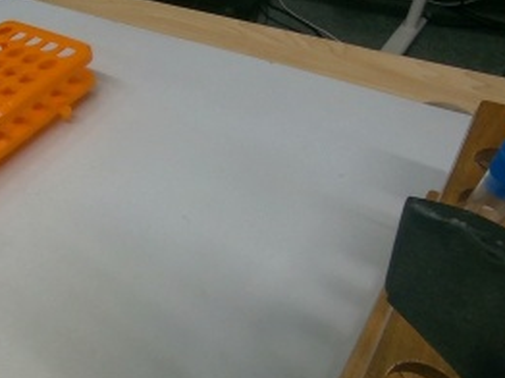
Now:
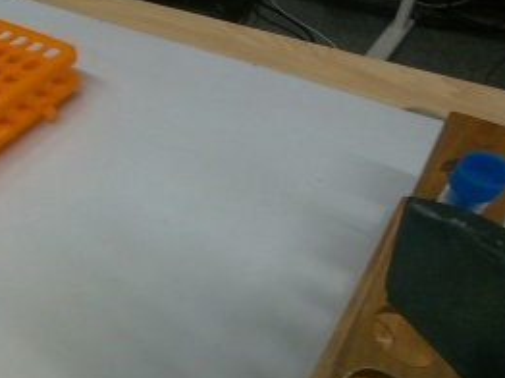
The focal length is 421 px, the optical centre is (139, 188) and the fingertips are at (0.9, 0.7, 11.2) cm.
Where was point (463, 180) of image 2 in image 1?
out of view
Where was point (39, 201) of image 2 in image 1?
[56, 200]
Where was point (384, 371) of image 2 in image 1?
[428, 364]
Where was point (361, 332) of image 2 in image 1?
[401, 325]
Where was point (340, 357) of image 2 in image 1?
[379, 351]
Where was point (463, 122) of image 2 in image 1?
[496, 110]
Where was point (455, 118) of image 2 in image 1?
[487, 107]
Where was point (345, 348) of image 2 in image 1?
[385, 341]
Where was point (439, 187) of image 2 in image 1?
[476, 176]
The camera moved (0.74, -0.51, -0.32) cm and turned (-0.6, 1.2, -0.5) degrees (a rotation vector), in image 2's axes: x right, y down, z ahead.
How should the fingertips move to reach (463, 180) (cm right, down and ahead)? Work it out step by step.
In image 1: out of view, so can't triangulate
Depth by eye: about 14.9 cm
Right of the camera = (x - centre x) * depth / focal length = (463 - 139) * 14.9 / 421 = 11.5 cm
Down from the camera = (y - centre y) * depth / focal length = (180 - 188) * 14.9 / 421 = -0.3 cm
Offset = (right, down, depth) - fingertips = (11.5, -0.3, 14.9) - (0.9, 0.7, 11.2) = (10.6, -1.0, 3.7) cm
Would closing now pinch that exact spot? no
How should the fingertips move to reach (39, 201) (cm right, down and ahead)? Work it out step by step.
In image 1: (56, 200)
Lens distortion: small
With the camera's turn undone = (56, 200) rotated by (0.6, -1.2, 0.5) degrees = (47, 195)
Shift in x = 47 - 39 = 8 px, too small to triangulate
Depth by eye: about 32.1 cm
Right of the camera = (x - centre x) * depth / focal length = (39 - 139) * 32.1 / 421 = -7.6 cm
Down from the camera = (y - centre y) * depth / focal length = (201 - 188) * 32.1 / 421 = 1.0 cm
Offset = (right, down, depth) - fingertips = (-7.6, 1.0, 32.1) - (0.9, 0.7, 11.2) = (-8.5, 0.3, 20.9) cm
Would closing now pinch that exact spot? no
